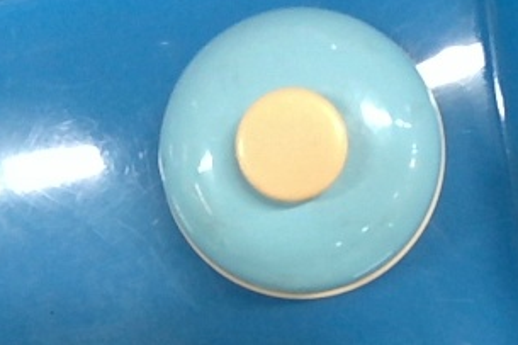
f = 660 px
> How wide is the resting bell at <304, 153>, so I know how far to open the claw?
Roughly 5.7 centimetres.
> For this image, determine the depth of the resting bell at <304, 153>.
Roughly 11.5 centimetres.
